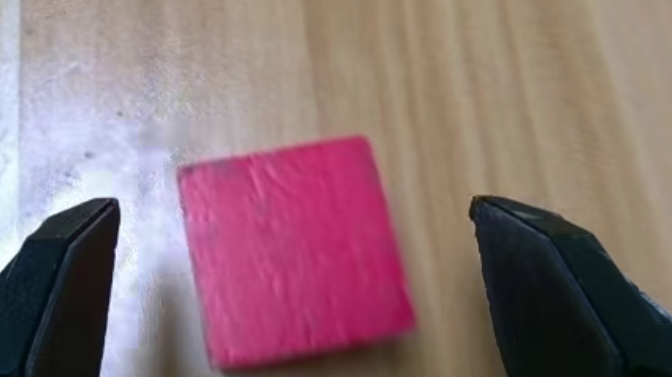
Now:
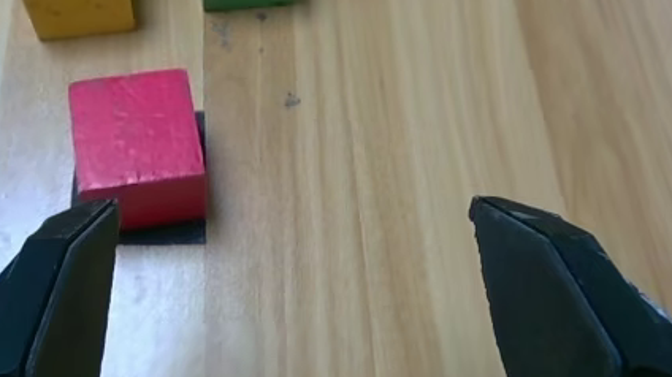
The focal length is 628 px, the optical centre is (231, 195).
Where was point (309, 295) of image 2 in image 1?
[432, 9]
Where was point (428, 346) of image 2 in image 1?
[585, 54]
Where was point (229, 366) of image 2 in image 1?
[345, 94]
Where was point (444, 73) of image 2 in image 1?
out of view
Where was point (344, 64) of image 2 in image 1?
out of view
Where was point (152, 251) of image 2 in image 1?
out of view
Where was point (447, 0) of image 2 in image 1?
out of view
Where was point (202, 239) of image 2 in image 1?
out of view
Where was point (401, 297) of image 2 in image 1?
[545, 2]
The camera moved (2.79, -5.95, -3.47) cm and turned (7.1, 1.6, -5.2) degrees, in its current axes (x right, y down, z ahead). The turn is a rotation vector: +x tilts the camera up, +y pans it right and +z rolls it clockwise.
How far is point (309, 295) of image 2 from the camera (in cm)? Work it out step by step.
In image 1: (432, 9)
Lens distortion: small
Corrected for the turn = (432, 9) rotated by (-7.1, -1.6, 5.2) degrees = (420, 109)
Parallax in y = 109 − 295 = -186 px
Pixels from centre = 109 − 195 = -86 px
Depth = (focal length × move down − pixels from centre × move ahead) / parallax = (628 × (-5.95) − (-86) × (-3.47)) / (-186) = (-3736.6 − 298.42) / (-186) = -4035.02 / (-186) = 21.7 cm
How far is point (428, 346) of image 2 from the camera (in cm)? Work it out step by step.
In image 1: (585, 54)
Lens distortion: small
Corrected for the turn = (585, 54) rotated by (-7.1, -1.6, 5.2) degrees = (564, 166)
Parallax in y = 166 − 346 = -180 px
Pixels from centre = 166 − 195 = -29 px
Depth = (focal length × move down − pixels from centre × move ahead) / parallax = (628 × (-5.95) − (-29) × (-3.47)) / (-180) = (-3736.6 − 100.63) / (-180) = -3837.23 / (-180) = 21.3 cm
